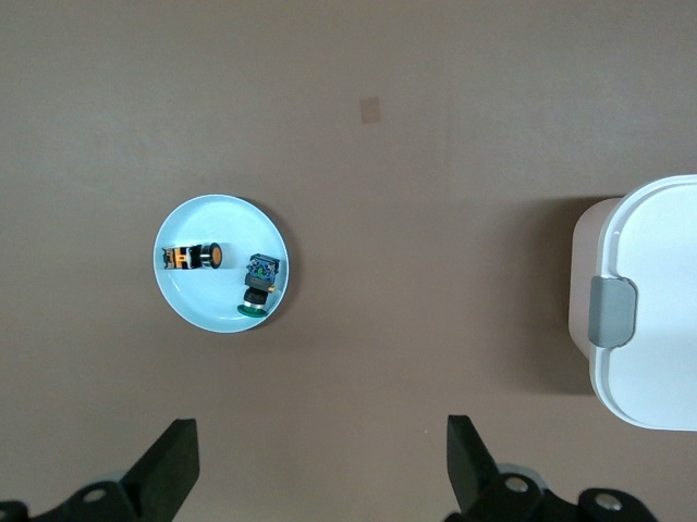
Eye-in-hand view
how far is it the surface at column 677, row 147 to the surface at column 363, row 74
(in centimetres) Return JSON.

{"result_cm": 37.6}

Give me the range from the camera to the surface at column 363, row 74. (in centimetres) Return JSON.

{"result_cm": 50.8}

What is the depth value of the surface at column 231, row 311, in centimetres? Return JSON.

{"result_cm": 57.7}

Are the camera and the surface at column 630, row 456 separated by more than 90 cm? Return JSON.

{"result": false}

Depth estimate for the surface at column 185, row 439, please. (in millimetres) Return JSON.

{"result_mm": 139}

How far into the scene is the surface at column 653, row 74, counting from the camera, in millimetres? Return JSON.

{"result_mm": 474}

